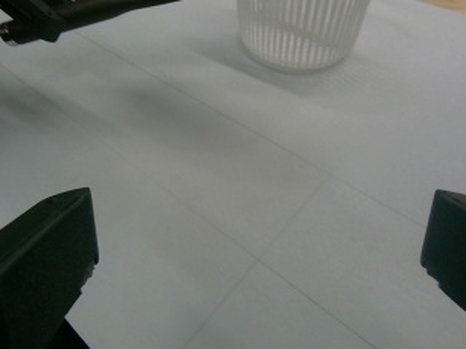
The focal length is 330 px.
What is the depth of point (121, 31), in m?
0.405
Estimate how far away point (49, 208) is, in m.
0.077
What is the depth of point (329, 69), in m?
0.338
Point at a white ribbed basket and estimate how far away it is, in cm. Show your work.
Location: (299, 34)
Opposite edges: (241, 35), (357, 35)
Apparent size = 357 - 241 = 116 px
True size ≈ 11.4 cm
Distance = focal length * true size / apparent size = 330 * 11.4 / 116 = 32.4 cm
